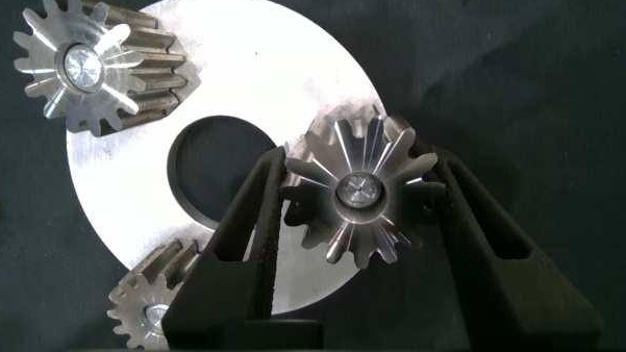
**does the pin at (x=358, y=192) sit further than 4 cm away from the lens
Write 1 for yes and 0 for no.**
1

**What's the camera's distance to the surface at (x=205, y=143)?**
14.2 cm

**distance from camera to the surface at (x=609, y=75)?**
11.6 cm

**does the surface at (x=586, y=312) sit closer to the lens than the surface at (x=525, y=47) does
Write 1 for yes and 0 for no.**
1

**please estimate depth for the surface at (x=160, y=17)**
12.0 cm

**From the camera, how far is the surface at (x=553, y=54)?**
11.6 cm

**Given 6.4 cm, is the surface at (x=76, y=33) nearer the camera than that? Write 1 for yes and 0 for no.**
0

